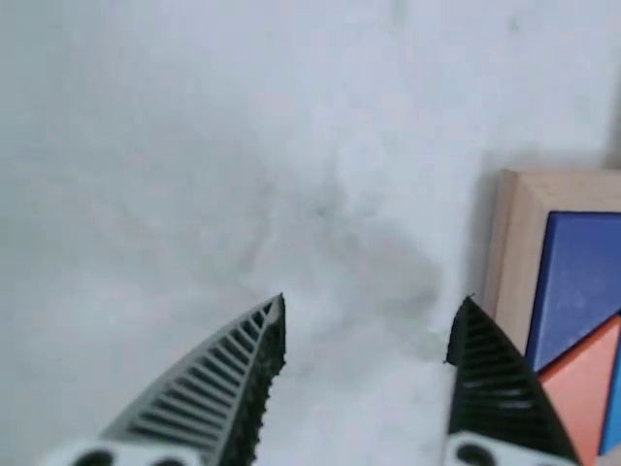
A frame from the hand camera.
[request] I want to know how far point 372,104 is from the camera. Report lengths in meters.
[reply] 0.108 meters
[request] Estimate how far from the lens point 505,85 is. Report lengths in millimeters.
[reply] 107 millimeters
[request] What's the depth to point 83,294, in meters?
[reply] 0.125 meters
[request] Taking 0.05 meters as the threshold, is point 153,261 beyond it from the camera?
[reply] yes
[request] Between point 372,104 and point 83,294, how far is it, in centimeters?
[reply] 9.4 centimeters
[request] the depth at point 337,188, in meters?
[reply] 0.114 meters
